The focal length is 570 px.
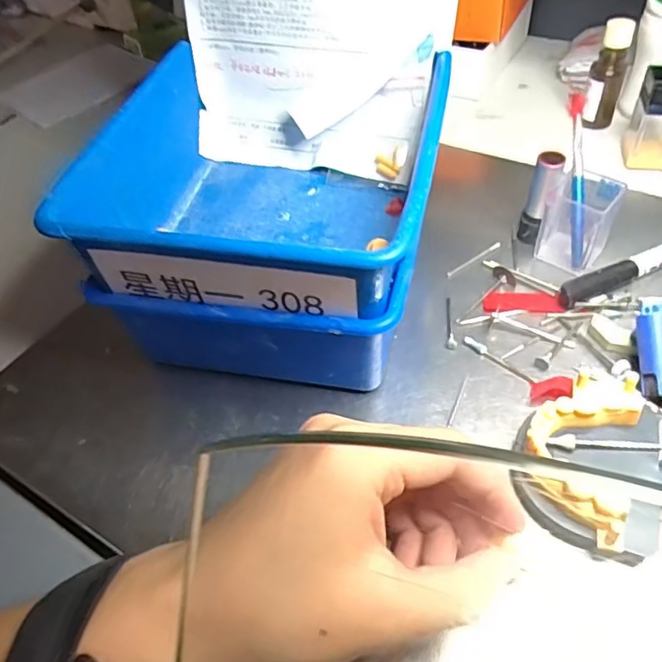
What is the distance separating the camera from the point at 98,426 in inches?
11.77

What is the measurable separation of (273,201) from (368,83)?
0.09 metres

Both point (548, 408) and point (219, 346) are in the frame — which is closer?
point (548, 408)

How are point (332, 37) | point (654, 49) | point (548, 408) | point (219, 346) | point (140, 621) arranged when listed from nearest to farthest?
1. point (140, 621)
2. point (548, 408)
3. point (219, 346)
4. point (332, 37)
5. point (654, 49)

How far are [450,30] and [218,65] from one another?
0.462ft

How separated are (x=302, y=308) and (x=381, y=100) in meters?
0.15

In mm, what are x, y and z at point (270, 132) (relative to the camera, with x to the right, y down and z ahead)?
(-39, -128, 367)

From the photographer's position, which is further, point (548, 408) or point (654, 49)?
point (654, 49)

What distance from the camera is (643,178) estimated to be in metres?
0.41

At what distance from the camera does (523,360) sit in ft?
1.00

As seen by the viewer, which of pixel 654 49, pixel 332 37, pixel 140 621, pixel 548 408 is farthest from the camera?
pixel 654 49

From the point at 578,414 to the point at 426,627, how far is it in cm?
12.5

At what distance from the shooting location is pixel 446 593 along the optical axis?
0.617ft

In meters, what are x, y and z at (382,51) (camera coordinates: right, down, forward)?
(0.029, -0.159, 0.323)

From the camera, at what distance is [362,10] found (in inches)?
12.39

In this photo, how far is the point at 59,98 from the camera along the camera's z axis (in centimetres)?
58.6

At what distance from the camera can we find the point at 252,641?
17.5cm

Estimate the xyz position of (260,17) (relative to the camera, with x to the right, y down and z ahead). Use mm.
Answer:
(-41, -183, 333)

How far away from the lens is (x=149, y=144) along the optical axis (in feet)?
1.03

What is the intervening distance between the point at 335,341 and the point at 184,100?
0.18 m

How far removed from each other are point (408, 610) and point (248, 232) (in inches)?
8.45

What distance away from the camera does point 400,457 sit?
190 millimetres

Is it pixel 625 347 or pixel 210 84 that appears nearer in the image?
pixel 625 347
